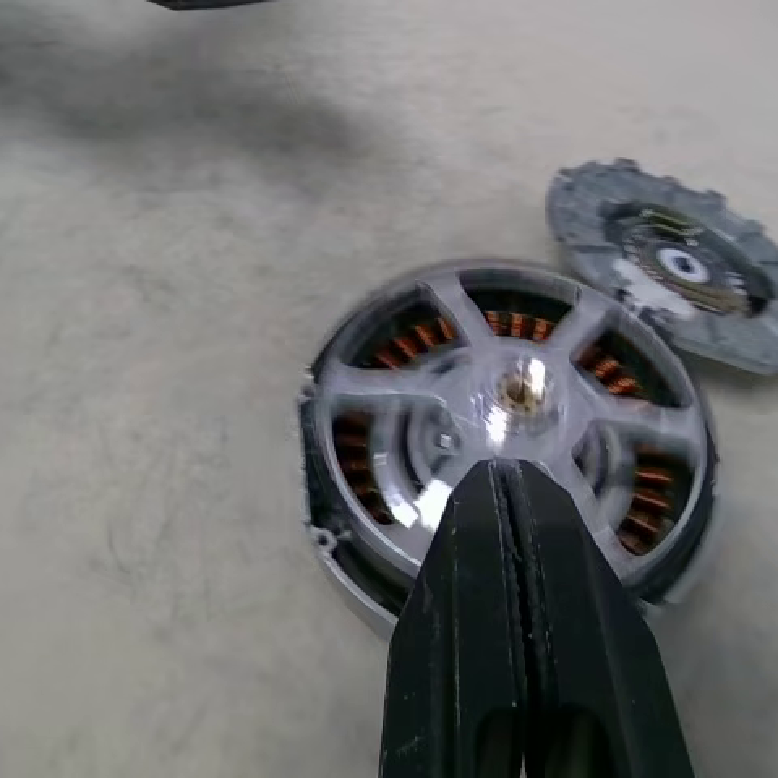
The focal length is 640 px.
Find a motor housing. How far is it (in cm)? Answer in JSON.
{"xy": [508, 438], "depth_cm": 11.3}
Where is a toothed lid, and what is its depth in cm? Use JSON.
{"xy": [684, 268], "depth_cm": 17.0}
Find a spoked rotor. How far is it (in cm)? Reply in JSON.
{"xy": [514, 397], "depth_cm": 11.6}
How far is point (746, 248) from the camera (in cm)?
18.3
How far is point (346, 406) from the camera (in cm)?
11.4
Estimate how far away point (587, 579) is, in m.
0.071
